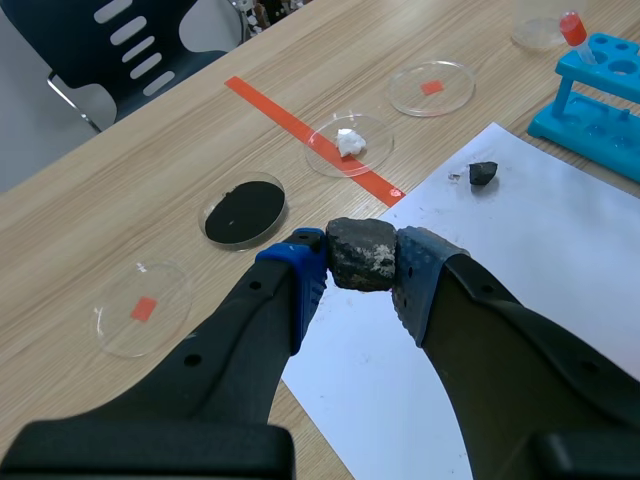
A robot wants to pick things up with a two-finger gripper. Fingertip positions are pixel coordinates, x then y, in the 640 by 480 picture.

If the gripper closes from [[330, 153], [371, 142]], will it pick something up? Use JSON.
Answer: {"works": true}

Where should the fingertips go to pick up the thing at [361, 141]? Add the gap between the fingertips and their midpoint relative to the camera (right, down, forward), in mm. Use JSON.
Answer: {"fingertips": [[326, 150], [374, 139]], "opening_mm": 49, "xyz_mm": [27, -101, 392]}

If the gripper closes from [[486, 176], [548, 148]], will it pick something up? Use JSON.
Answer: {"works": false, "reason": "finger_hits_object"}

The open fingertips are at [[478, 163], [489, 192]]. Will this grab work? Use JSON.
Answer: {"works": true}

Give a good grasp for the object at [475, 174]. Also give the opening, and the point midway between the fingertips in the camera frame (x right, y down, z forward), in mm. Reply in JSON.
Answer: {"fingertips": [[455, 176], [508, 181]], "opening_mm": 43, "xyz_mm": [135, -58, 334]}

